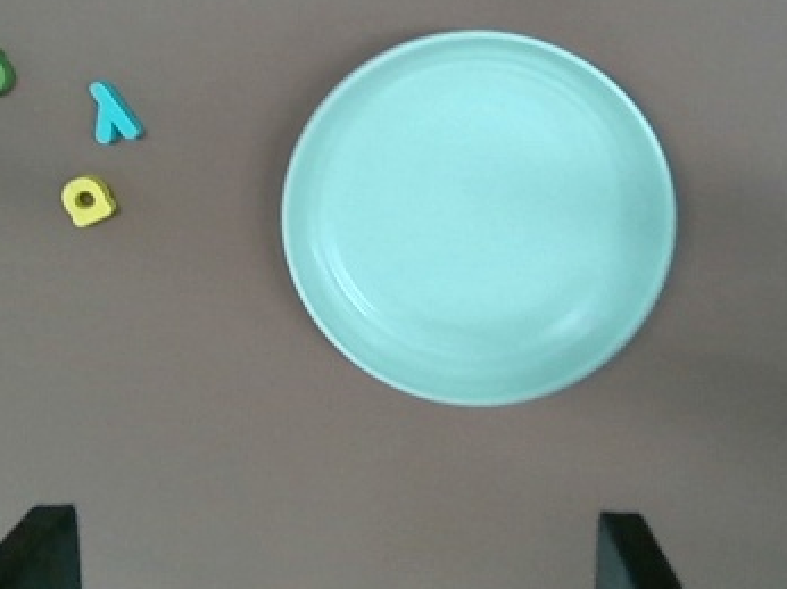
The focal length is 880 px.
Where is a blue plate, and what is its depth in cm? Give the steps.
Position in the image: (481, 201)
Edge pixels: (283, 218), (674, 218)
Span in pixels = 674 − 283 = 391 px
Actual span ≈ 19.9 cm
Distance from the camera = focal length × actual span ÷ span in pixels = 880 × 19.9 ÷ 391 = 44.8 cm
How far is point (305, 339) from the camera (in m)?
0.504
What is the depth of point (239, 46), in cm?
46.0
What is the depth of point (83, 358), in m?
0.520
